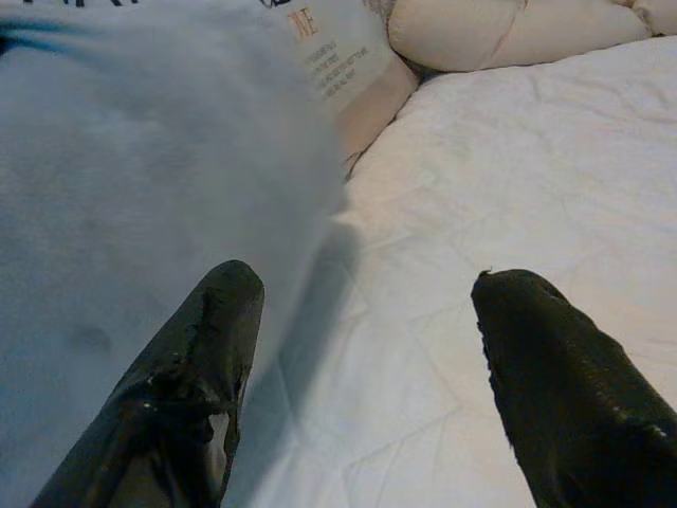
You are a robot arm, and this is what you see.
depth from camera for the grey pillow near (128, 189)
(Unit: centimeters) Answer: approx. 19.6 centimeters
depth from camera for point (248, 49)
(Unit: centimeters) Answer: approx. 28.0 centimeters
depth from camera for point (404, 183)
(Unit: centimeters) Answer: approx. 57.0 centimeters
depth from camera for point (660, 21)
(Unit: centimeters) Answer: approx. 82.8 centimeters
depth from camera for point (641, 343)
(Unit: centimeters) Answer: approx. 28.5 centimeters
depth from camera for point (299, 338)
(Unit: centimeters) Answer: approx. 36.3 centimeters
